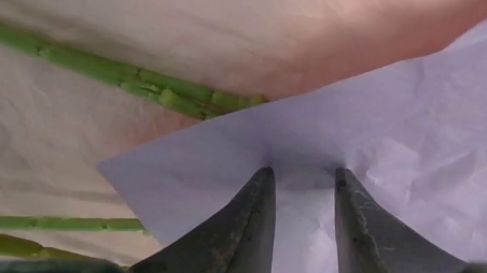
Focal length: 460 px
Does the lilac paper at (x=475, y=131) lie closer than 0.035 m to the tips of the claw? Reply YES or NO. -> NO
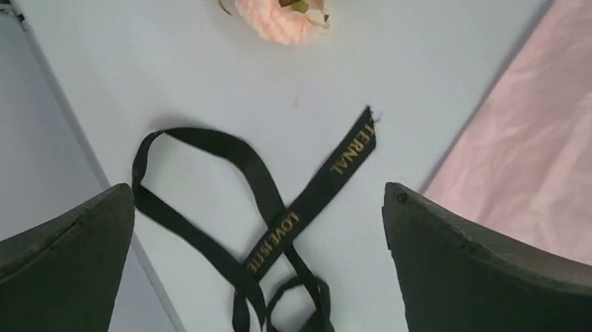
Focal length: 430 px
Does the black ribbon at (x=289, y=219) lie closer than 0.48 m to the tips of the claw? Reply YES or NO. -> YES
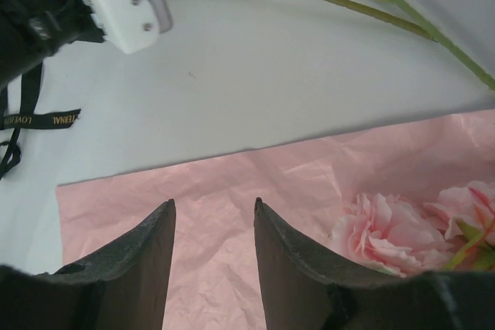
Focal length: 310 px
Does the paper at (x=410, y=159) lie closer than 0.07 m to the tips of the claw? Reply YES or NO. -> NO
